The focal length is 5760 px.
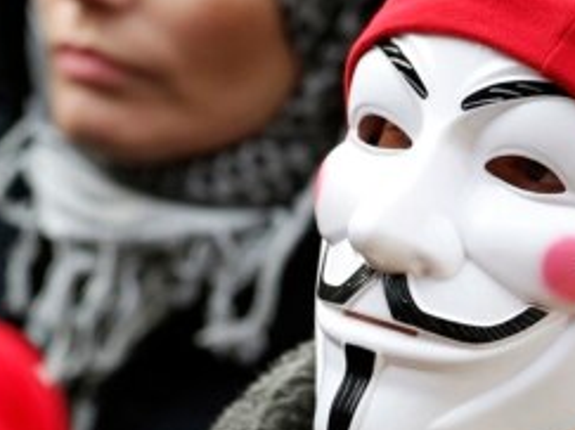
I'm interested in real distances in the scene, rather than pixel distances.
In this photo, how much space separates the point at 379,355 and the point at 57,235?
3429mm

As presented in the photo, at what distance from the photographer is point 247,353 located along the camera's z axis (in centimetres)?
845

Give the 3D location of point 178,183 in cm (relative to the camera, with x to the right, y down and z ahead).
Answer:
(-17, -5, 887)

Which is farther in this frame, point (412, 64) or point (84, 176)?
point (84, 176)

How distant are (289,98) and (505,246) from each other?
11.1 feet

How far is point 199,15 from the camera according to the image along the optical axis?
8685 mm

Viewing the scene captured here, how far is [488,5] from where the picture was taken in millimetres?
5605

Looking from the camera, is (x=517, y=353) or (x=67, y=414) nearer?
(x=517, y=353)

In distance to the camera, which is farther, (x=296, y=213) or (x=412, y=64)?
(x=296, y=213)

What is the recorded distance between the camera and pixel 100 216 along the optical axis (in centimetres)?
891

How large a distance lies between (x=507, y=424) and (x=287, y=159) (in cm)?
335

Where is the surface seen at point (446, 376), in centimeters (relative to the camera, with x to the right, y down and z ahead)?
(15, 16, 552)

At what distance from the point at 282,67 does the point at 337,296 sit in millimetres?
3209

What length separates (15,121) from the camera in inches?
377

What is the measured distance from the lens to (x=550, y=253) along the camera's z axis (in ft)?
17.8

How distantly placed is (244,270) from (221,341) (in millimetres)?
237

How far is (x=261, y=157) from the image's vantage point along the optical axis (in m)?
8.82

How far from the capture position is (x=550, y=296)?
5.45 metres

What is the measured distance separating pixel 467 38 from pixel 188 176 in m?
3.28

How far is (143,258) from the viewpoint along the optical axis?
8.90 meters

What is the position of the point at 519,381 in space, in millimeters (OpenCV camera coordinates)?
(220, 158, 5474)
